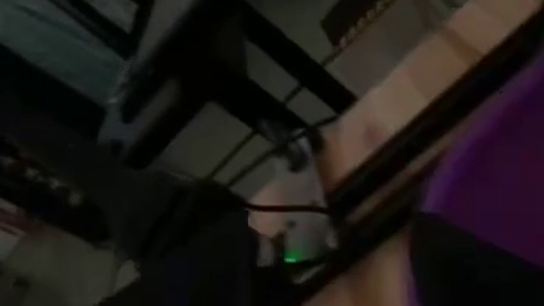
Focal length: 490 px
Along the camera's viewing axis, point (380, 226) is 40 cm out.
From the look of it, point (286, 193) is 49 cm from the camera.
Point (106, 42) appears at a camera distance of 500 cm.
Of point (68, 84) and point (468, 9), the lower depth value goes to point (468, 9).
Taking depth into account, point (380, 226) and point (468, 76) are 15 cm apart.
Point (468, 76) appears at a camera distance of 40 cm.
